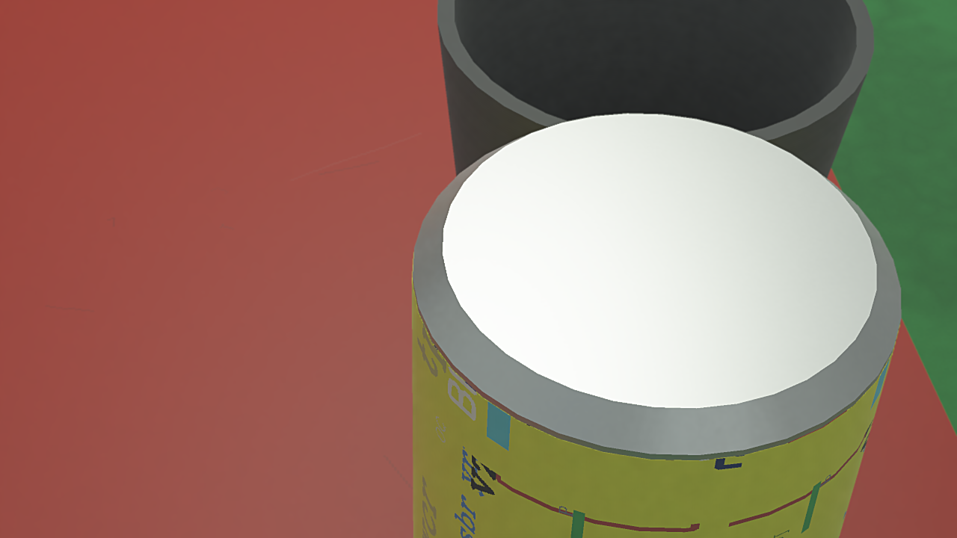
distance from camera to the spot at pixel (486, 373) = 200 millimetres
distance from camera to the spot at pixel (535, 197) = 221 millimetres
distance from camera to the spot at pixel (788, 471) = 201 millimetres
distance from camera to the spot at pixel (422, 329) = 210 millimetres
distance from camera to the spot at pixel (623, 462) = 195 millimetres
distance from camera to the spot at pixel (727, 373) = 197 millimetres
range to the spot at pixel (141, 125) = 425 millimetres
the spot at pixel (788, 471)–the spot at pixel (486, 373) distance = 40 millimetres
